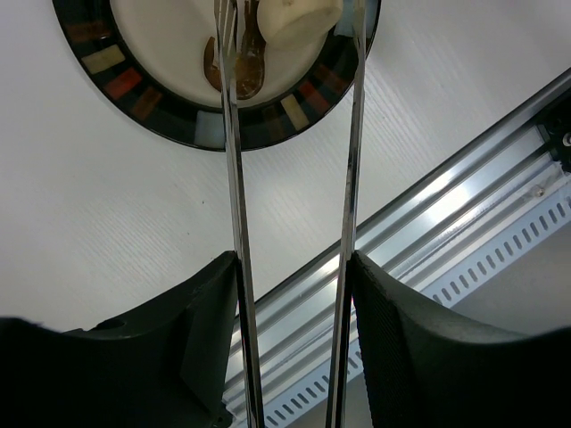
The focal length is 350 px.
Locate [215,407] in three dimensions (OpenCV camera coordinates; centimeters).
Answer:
(-2.4, 6.1, 10.9)

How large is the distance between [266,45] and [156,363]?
0.253m

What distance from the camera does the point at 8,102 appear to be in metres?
0.262

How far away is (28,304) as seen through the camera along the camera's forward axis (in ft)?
1.011

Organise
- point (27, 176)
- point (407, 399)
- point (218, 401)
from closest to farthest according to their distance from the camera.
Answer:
point (407, 399) → point (218, 401) → point (27, 176)

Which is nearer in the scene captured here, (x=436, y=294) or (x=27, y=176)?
(x=27, y=176)

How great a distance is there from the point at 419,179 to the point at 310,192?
104 mm

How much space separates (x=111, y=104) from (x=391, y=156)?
236mm

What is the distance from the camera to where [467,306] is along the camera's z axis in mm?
370

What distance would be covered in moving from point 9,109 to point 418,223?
0.356 m

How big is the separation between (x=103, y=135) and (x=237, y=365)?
248 mm

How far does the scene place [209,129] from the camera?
0.264 metres

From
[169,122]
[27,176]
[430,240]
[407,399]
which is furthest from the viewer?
[430,240]

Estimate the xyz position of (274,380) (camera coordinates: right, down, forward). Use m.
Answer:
(-0.016, 0.172, 0.360)

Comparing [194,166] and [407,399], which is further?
[194,166]

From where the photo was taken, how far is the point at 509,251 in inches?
13.95

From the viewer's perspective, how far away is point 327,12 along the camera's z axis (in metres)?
0.215

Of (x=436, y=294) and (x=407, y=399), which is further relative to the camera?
(x=436, y=294)

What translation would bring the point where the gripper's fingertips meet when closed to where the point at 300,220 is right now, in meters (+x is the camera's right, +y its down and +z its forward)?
(0.008, -0.014, 0.168)

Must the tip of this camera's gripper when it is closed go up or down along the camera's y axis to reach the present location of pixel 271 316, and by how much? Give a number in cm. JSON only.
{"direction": "down", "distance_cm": 8.2}

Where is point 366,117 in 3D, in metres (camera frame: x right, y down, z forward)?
(0.065, -0.083, 0.298)

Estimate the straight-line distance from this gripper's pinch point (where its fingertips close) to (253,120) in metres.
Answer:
0.154

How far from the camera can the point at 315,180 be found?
1.014ft

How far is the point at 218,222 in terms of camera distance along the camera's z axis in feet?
1.013

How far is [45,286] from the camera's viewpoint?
12.02 inches

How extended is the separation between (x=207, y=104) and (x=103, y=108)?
0.082 meters

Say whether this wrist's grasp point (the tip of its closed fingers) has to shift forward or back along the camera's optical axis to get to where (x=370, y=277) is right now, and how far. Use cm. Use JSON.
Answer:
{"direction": "back", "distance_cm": 3.8}
